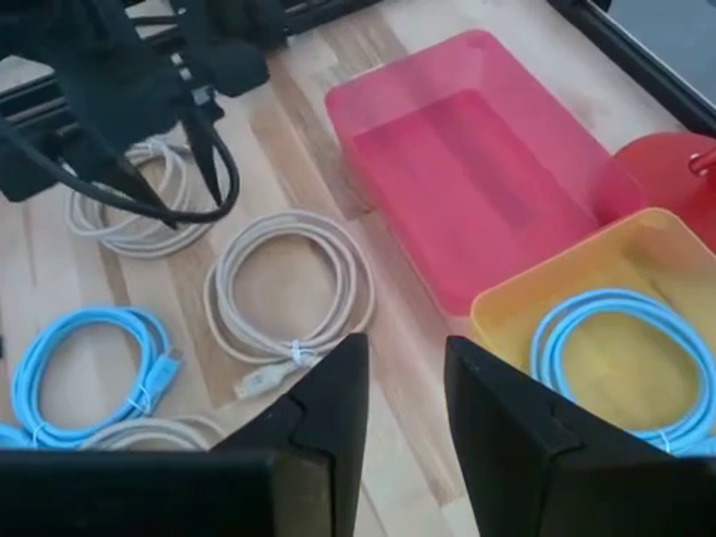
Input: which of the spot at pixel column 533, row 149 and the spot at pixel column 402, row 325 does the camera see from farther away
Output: The spot at pixel column 533, row 149.
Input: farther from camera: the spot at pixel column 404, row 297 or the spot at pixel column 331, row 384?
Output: The spot at pixel column 404, row 297.
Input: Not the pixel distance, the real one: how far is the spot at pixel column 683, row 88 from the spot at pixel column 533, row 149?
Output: Approx. 17.5 cm.
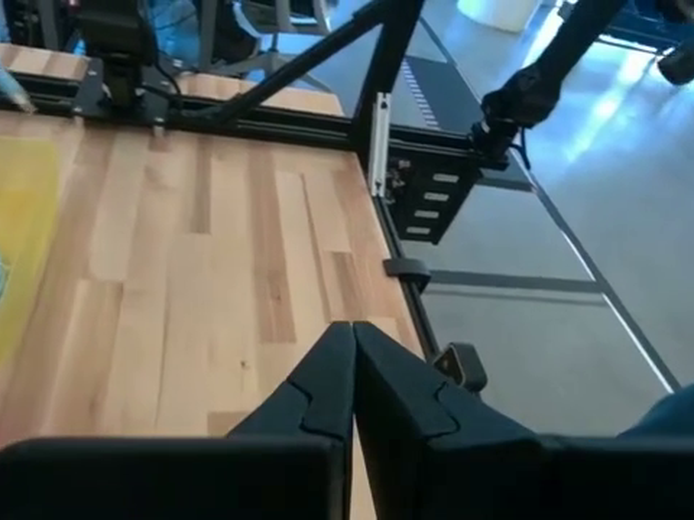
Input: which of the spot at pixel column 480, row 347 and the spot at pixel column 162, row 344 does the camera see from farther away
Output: The spot at pixel column 480, row 347.
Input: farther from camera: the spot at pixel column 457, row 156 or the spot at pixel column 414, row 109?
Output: The spot at pixel column 414, row 109.
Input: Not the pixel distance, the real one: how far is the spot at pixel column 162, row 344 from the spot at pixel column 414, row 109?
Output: Approx. 267.7 cm.
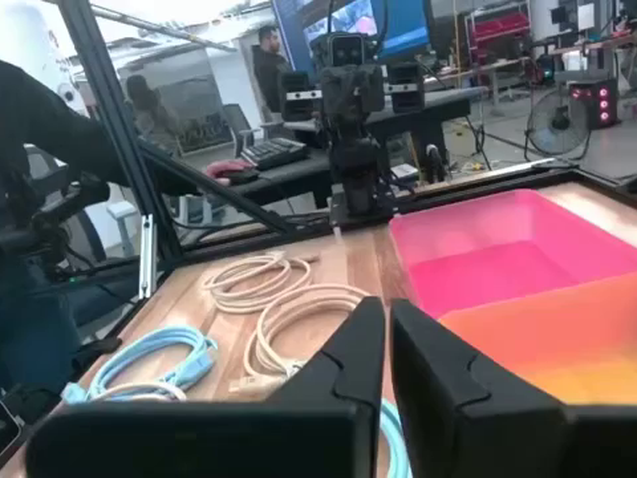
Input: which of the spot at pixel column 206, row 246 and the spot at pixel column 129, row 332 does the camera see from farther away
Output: The spot at pixel column 206, row 246.
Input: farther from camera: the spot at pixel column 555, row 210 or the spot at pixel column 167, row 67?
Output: The spot at pixel column 167, row 67.
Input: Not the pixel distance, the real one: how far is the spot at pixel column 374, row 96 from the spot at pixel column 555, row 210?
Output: Approx. 25.7 cm.
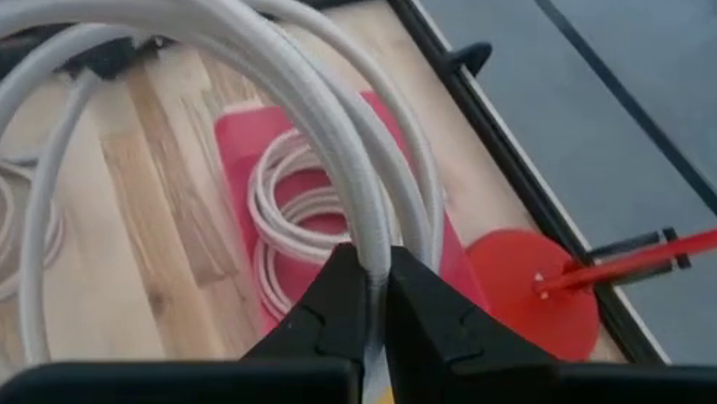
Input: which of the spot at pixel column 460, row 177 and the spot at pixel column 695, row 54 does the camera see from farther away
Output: The spot at pixel column 695, row 54.
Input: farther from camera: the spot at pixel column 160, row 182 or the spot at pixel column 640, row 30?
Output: The spot at pixel column 640, row 30.
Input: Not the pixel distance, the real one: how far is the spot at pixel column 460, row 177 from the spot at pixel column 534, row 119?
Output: Approx. 146.6 cm.
